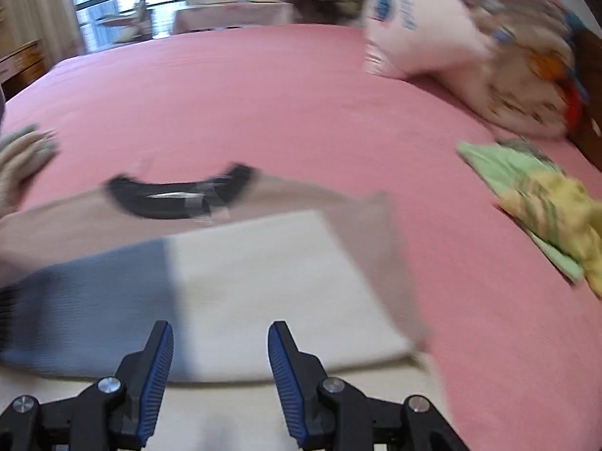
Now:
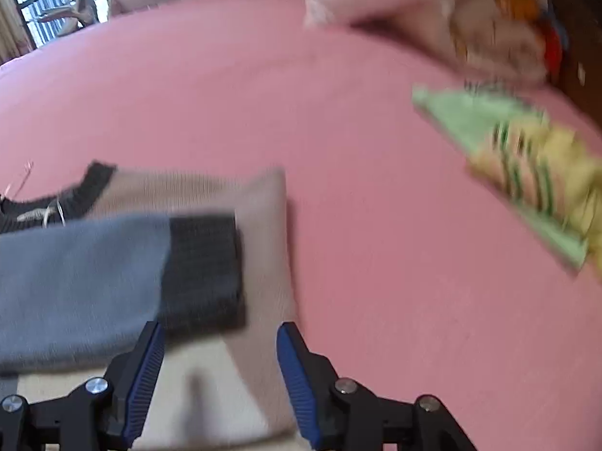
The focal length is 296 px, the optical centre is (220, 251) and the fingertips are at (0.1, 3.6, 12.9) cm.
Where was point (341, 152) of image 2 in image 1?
[414, 183]
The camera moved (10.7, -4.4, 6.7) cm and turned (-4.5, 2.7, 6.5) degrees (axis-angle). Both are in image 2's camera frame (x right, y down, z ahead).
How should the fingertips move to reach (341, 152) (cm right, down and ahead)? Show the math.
Match in image 1: (414, 183)
Lens distortion: too large to triangulate
Estimated depth ≈ 24.9 cm
Right of the camera ≈ 11.2 cm
Down from the camera ≈ -9.3 cm
From the fingertips = (right, down, depth) - fingertips = (11.2, -9.3, 24.9) - (0.1, 3.6, 12.9) = (11.1, -12.9, 12.0) cm
Between the fingers? no
